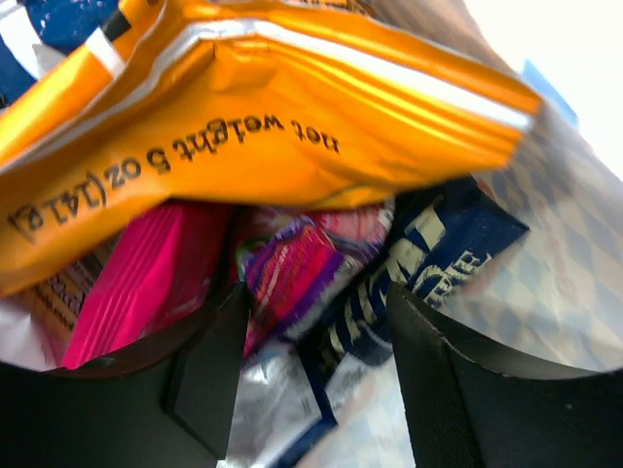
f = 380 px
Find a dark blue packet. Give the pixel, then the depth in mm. x=409, y=263, 144 millimetres
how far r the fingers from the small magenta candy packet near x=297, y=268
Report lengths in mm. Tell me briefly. The small magenta candy packet near x=297, y=268 is located 23 millimetres from the end effector's fingertips.
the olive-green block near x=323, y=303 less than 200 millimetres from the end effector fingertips I don't see an olive-green block.
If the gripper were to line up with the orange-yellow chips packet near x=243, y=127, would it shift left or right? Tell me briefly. Measured against the claw, the orange-yellow chips packet near x=243, y=127 lies left.
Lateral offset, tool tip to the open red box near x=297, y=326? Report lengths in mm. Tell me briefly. I can't see the open red box here.
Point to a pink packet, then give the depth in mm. x=136, y=283, 113 millimetres
